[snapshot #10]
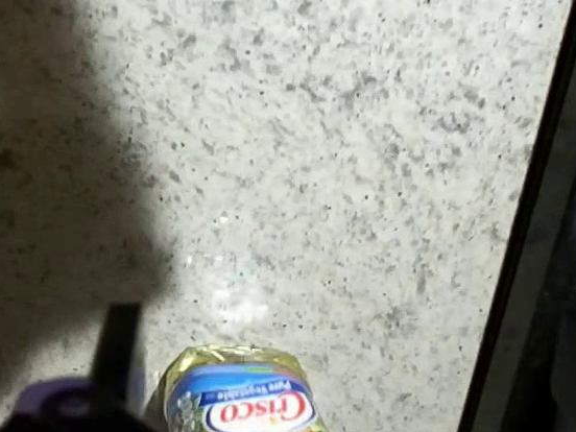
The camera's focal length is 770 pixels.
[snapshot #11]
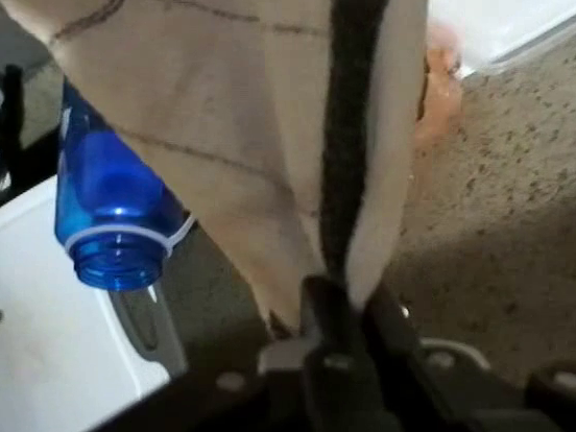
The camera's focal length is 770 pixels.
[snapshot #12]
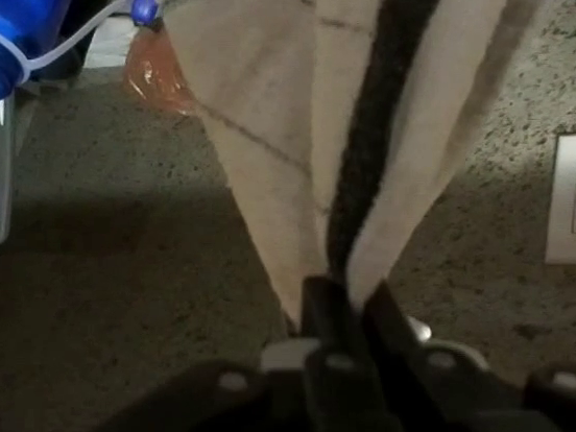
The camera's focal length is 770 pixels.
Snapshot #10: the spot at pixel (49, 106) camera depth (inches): 17.9
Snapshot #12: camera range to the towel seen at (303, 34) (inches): 6.4
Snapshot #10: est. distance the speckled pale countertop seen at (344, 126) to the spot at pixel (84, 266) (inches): 7.7
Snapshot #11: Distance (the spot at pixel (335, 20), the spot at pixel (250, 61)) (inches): 0.8
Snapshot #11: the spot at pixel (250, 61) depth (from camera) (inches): 6.7
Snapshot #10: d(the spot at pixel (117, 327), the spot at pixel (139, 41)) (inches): 13.3
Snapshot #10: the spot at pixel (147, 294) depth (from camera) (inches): 20.5
